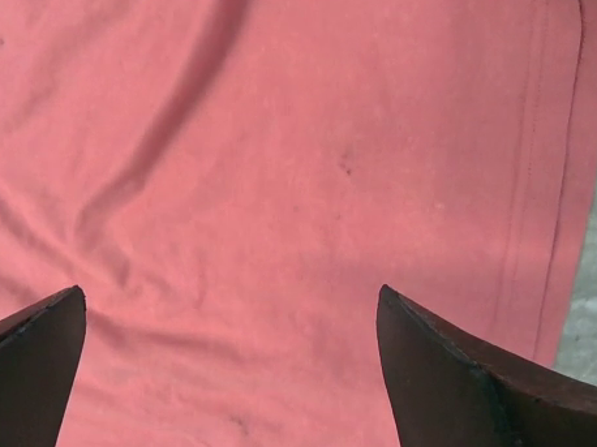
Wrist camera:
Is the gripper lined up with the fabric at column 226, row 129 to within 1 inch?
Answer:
no
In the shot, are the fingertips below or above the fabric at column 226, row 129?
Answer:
below
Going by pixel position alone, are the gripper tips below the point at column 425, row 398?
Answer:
no
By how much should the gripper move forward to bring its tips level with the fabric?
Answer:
about 6.0 inches
